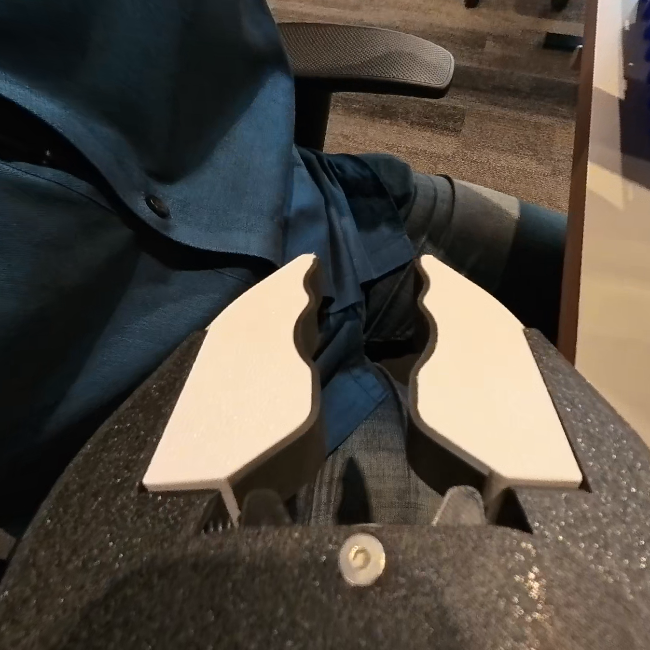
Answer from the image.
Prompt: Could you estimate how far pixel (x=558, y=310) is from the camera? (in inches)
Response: approximately 16.8 in

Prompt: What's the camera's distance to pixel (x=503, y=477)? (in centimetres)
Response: approximately 6.3 cm

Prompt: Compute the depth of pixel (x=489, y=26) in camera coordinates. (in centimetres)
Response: approximately 150.2 cm

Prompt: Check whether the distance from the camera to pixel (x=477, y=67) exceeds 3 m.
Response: no

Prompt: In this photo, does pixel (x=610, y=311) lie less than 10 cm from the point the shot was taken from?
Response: no

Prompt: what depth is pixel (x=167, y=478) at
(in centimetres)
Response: approximately 7.0 cm

